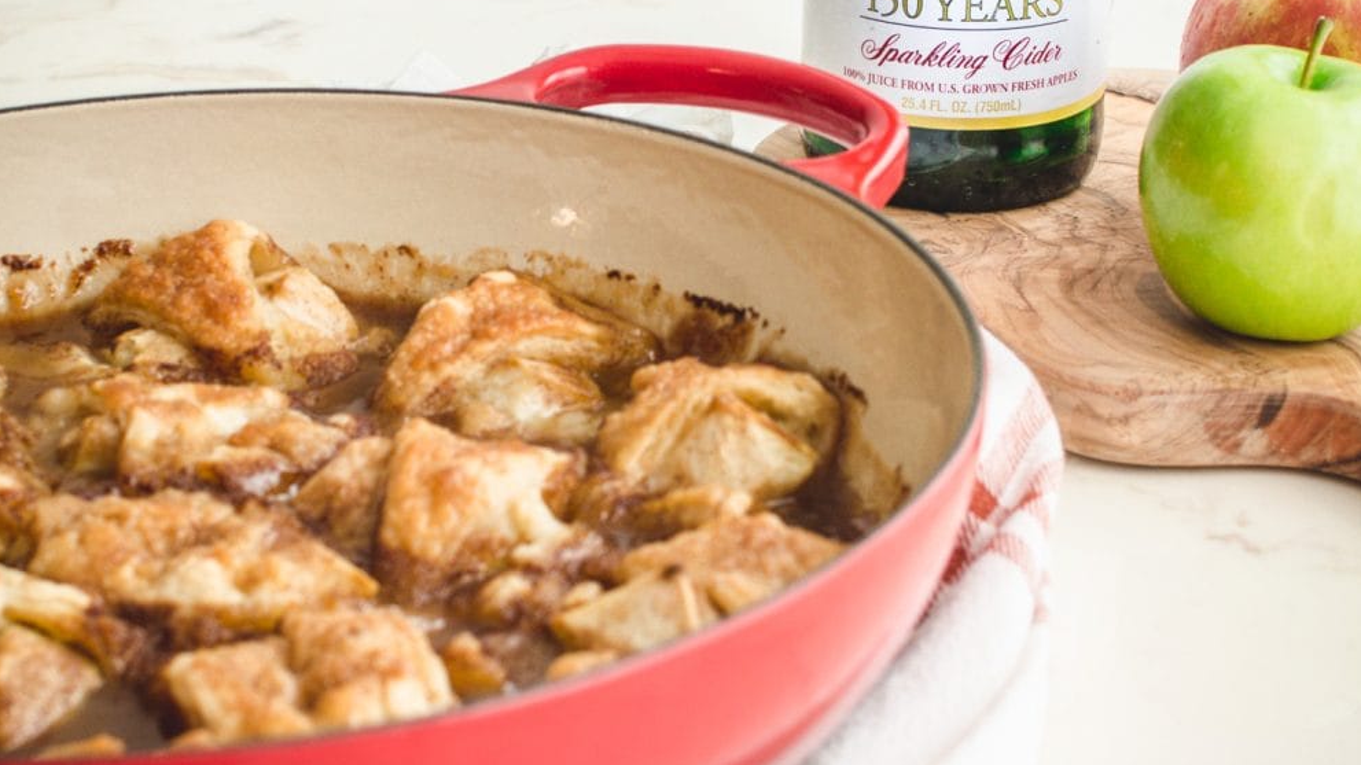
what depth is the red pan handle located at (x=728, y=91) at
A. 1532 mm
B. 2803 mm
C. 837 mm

C

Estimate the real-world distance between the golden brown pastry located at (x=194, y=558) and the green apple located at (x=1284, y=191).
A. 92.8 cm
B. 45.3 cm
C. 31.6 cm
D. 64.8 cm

C

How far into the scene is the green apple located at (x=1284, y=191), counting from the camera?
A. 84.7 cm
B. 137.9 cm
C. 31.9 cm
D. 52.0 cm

A

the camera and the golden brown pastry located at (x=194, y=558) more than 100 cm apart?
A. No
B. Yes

A

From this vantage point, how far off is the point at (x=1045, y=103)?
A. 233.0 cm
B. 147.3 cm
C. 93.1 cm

C

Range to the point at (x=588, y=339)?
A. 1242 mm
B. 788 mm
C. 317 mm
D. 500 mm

B

